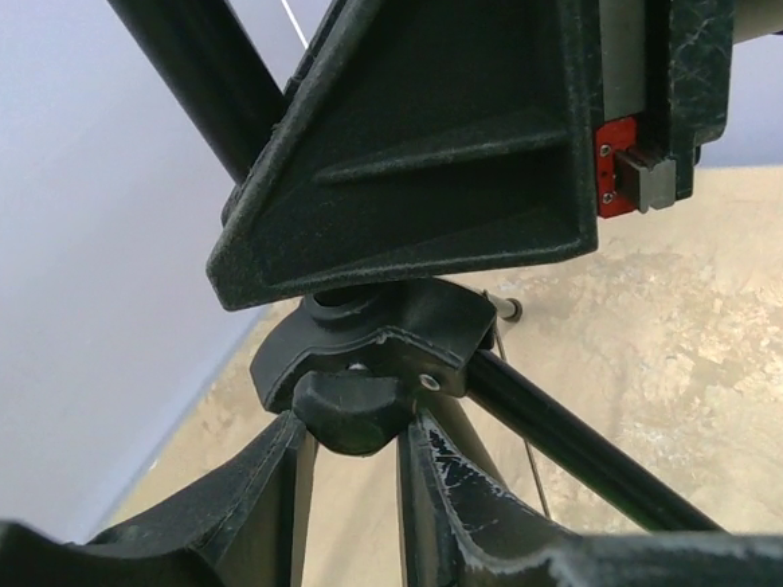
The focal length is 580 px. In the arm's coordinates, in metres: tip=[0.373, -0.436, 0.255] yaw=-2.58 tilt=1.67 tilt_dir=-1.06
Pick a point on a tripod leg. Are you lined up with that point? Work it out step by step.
Tripod leg: pixel (498, 388)
Going straight down, the gripper lands at: (357, 421)
Gap right in the image ≈ 0.037 m
Gap up in the image ≈ -0.005 m, ignoring height (the point only appears above the landing spot because of the viewpoint)
Image right, in the arm's axes = (cos(yaw), sin(yaw)) = (cos(-2.58), sin(-2.58)) = (-0.846, -0.533)
Image up, in the arm's axes = (-sin(yaw), cos(yaw)) = (0.533, -0.846)
Move = gap right × image right + gap up × image up = 0.037 × (-0.846, -0.533) + (-0.005) × (0.533, -0.846) = (-0.034, -0.015) m
New position = tip + move = (0.373, -0.436) + (-0.034, -0.015) = (0.339, -0.451) m
Length of the move = √((-0.034)² + (-0.015)²) = 0.037 m
Lined up (within 0.02 m)? 0.037 ≥ 0.02, so no
